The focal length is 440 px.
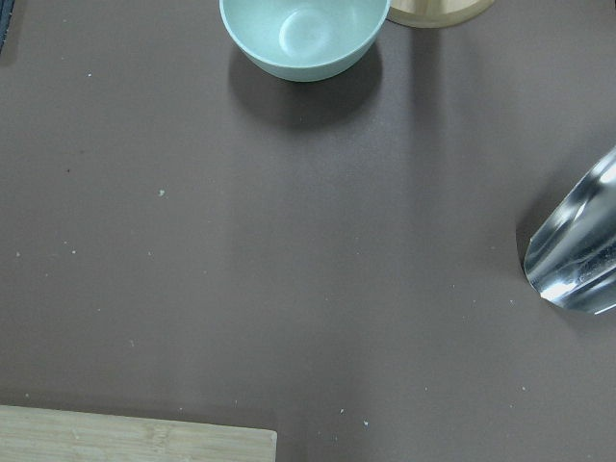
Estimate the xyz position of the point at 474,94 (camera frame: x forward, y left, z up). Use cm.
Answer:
(37.8, -14.0, 11.5)

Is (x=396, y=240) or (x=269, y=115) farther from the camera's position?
(x=269, y=115)

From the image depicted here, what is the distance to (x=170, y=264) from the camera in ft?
1.21

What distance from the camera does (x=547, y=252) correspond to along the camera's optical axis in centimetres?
32.9

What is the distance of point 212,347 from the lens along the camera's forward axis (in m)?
0.35

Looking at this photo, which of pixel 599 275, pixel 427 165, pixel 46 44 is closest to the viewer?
pixel 599 275

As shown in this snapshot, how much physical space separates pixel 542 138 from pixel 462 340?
7.02 inches

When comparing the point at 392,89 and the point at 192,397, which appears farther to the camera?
the point at 392,89

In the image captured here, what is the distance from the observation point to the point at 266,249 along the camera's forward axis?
0.36 metres

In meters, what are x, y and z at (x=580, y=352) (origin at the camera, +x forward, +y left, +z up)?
(0.329, -0.201, -0.091)

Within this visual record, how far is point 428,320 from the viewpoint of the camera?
343mm

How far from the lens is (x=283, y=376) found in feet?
1.12

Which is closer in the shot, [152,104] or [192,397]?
[192,397]

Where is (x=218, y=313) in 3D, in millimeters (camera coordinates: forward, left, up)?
(357, 72, -67)

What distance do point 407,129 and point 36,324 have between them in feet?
1.15

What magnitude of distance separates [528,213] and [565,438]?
167mm

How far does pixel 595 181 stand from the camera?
0.32 metres

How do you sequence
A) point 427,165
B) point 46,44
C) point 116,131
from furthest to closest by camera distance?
point 46,44
point 116,131
point 427,165

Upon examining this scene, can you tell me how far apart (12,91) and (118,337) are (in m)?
0.26

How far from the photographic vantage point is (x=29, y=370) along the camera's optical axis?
1.183 ft

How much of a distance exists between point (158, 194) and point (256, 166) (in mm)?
88

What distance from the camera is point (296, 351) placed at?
346mm

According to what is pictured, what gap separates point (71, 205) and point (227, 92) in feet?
0.55
